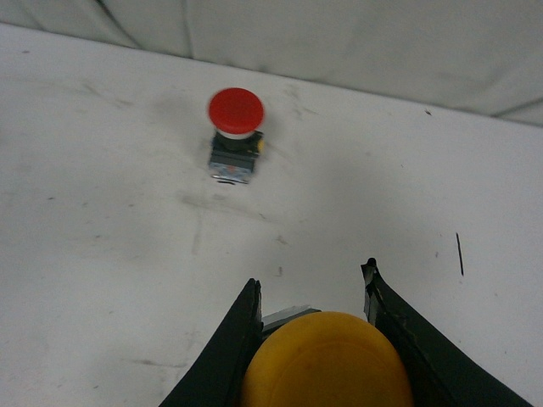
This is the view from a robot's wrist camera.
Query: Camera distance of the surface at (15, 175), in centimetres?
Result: Roughly 26cm
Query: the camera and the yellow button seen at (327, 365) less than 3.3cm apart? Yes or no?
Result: No
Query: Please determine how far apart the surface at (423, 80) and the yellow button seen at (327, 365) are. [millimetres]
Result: Roughly 322mm
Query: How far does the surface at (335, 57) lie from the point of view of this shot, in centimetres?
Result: Roughly 30cm
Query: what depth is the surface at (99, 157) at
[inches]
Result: Roughly 11in
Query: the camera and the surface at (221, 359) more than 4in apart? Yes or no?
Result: No
